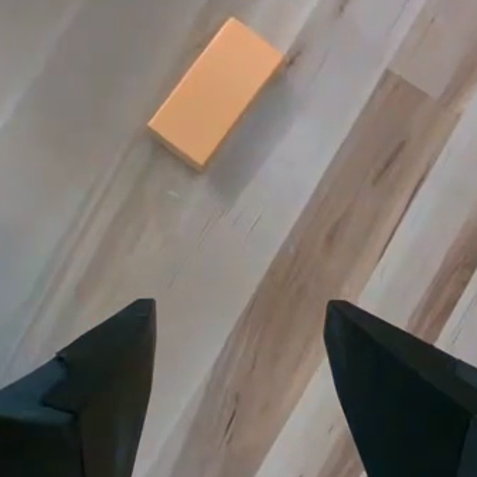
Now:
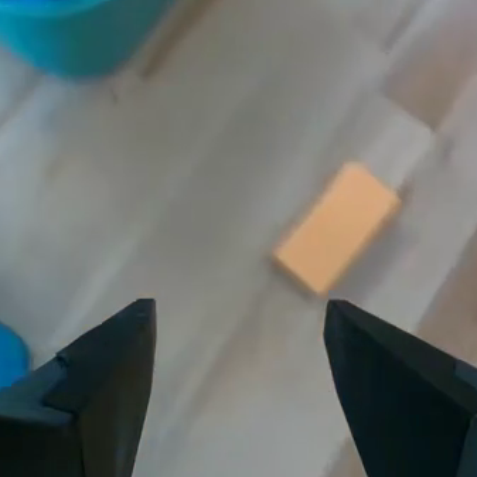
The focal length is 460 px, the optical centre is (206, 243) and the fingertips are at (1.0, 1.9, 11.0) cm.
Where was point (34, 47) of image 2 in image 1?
out of view
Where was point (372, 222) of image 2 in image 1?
[257, 87]
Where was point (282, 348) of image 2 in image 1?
[169, 233]
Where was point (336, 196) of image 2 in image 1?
[210, 57]
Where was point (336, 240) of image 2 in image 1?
[216, 109]
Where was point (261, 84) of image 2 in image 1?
out of view
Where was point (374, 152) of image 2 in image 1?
[262, 5]
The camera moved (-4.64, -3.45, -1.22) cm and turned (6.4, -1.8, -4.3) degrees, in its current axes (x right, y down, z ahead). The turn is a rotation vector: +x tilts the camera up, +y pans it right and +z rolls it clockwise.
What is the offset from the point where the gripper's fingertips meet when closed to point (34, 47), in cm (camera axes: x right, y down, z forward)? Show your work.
Match in image 1: out of view, so can't triangulate
Depth ≈ 18.3 cm
Right of the camera = (x - centre x) × depth / focal length = (34 - 206) × 18.3 / 460 = -6.8 cm
Down from the camera = (y - centre y) × depth / focal length = (47 - 243) × 18.3 / 460 = -7.8 cm
Offset = (right, down, depth) - fingertips = (-6.8, -7.8, 18.3) - (1.0, 1.9, 11.0) = (-7.8, -9.7, 7.3) cm
Would closing now pinch that exact spot? no
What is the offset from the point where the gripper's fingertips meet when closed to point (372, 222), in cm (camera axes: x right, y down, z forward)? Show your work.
Match in image 1: (257, 87)
Lens distortion: small
Without the rotation = (257, 87) rotated by (-6.4, 1.8, 4.3) degrees = (279, 146)
Parallax in x = 279 - 372 = -93 px
Pixels from centre = 279 - 206 = 73 px
Depth = (focal length × move right - pixels from centre × move ahead) / parallax = (460 × (-4.64) - 73 × (-1.22)) / (-93) = (-2134.4 - (-89.06)) / (-93) = -2045.34 / (-93) = 22.0 cm
Right of the camera = (x - centre x) × depth / focal length = (372 - 206) × 22.0 / 460 = 7.9 cm
Down from the camera = (y - centre y) × depth / focal length = (222 - 243) × 22.0 / 460 = -1.0 cm
Offset = (right, down, depth) - fingertips = (7.9, -1.0, 22.0) - (1.0, 1.9, 11.0) = (6.9, -2.9, 11.0) cm
Would closing now pinch that exact spot? no
